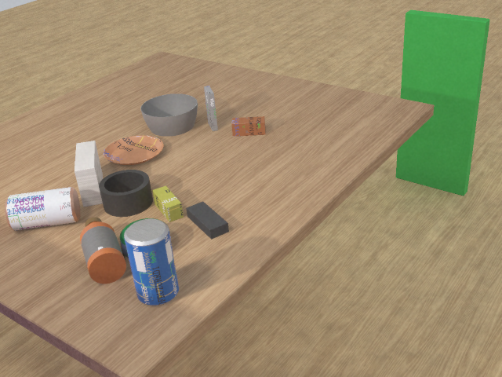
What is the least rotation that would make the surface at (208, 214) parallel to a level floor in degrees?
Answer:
roughly 0 deg
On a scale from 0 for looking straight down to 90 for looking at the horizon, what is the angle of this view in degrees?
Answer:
roughly 59 deg
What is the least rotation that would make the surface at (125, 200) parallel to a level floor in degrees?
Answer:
roughly 90 deg
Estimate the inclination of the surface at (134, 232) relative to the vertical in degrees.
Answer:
roughly 90 deg
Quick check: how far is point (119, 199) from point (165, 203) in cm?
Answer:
roughly 8.7 cm
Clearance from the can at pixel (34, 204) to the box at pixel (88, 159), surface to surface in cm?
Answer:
roughly 1.0 cm
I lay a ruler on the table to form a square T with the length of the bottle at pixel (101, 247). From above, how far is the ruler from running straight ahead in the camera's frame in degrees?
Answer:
roughly 68 deg
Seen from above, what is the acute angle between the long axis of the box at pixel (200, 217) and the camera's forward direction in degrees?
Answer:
roughly 30 deg
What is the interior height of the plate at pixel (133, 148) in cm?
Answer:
roughly 1.0 cm
